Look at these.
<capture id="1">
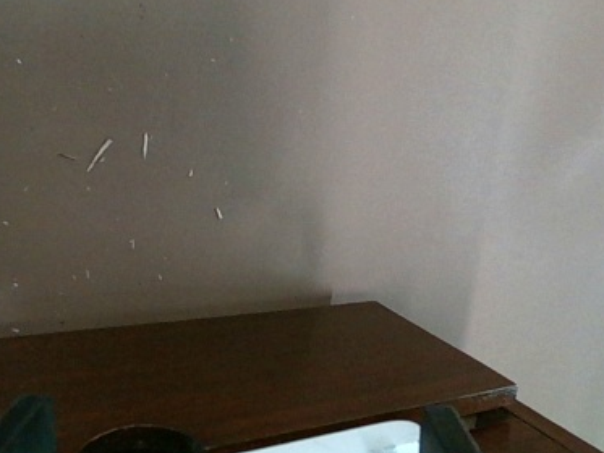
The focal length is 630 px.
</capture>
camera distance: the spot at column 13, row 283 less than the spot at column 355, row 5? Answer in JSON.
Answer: {"value": true}
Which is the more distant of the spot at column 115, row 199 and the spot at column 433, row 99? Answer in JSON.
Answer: {"value": "spot at column 433, row 99"}
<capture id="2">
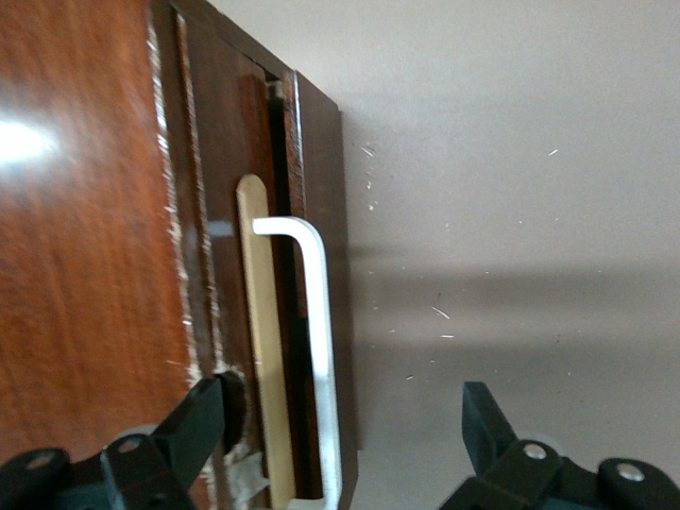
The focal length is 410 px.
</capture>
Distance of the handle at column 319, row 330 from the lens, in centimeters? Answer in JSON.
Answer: {"value_cm": 19.5}
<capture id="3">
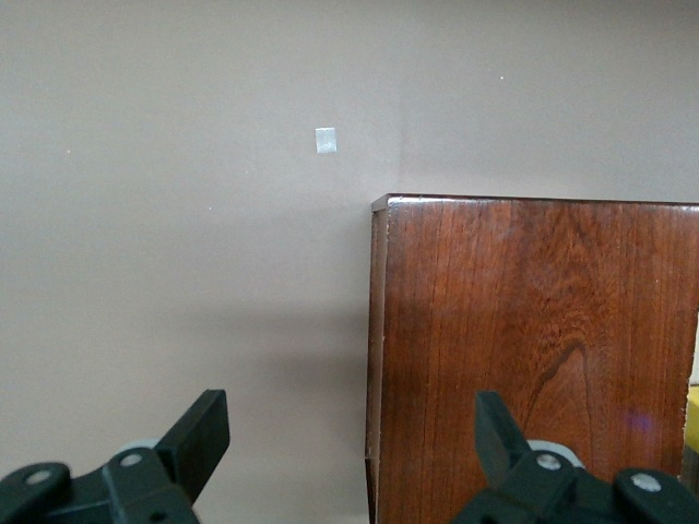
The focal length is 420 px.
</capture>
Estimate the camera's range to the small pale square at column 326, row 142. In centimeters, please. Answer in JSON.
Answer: {"value_cm": 52.5}
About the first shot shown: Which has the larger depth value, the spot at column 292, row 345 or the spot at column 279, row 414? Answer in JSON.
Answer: {"value": "spot at column 292, row 345"}
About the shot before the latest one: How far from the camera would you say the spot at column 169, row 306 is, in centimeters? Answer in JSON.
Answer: {"value_cm": 15.3}
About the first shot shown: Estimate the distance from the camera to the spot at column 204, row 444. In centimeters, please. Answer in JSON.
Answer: {"value_cm": 19.5}
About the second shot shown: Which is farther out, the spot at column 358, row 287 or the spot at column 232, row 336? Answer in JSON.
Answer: {"value": "spot at column 358, row 287"}
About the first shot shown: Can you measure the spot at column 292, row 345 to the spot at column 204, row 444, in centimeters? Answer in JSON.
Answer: {"value_cm": 8.9}
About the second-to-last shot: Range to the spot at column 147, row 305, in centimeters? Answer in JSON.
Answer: {"value_cm": 15.5}
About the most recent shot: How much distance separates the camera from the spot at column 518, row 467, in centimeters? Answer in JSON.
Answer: {"value_cm": 10.5}
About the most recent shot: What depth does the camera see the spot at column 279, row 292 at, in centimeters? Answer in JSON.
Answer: {"value_cm": 54.2}
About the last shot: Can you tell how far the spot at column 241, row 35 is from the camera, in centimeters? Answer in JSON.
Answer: {"value_cm": 51.0}
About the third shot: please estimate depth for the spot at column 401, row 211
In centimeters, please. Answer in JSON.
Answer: {"value_cm": 32.4}
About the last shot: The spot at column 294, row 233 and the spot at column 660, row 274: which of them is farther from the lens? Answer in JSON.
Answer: {"value": "spot at column 294, row 233"}
